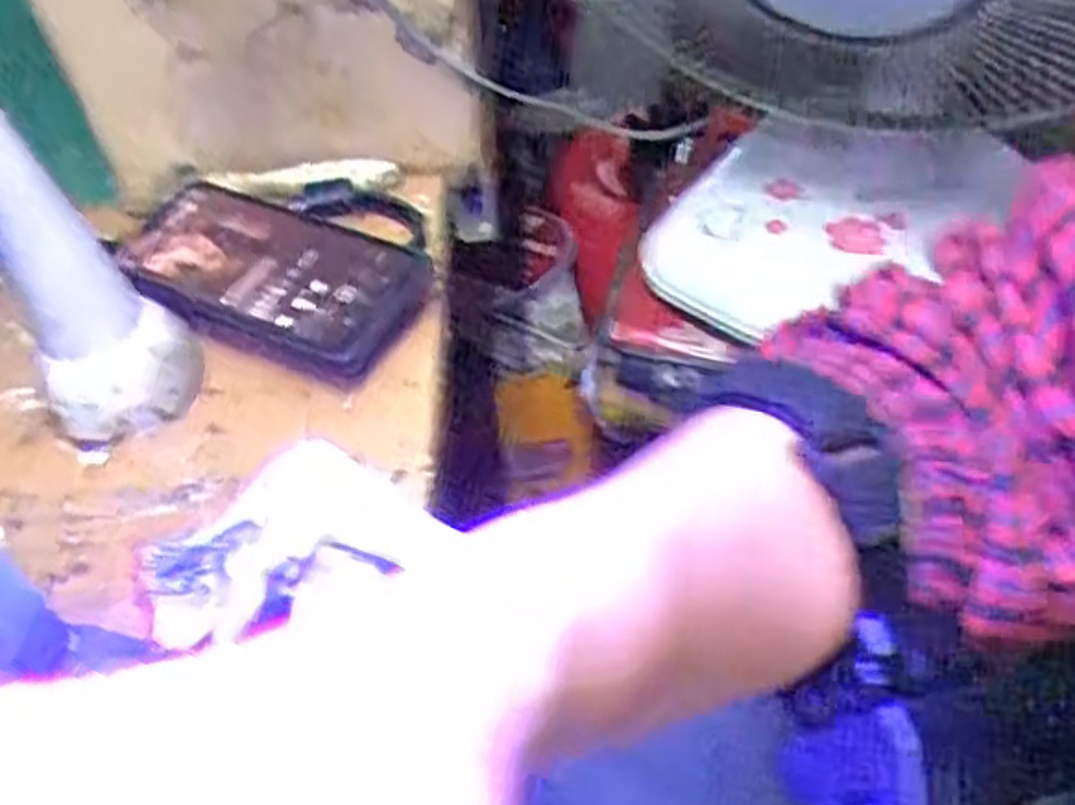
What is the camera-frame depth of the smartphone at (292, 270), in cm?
49.3
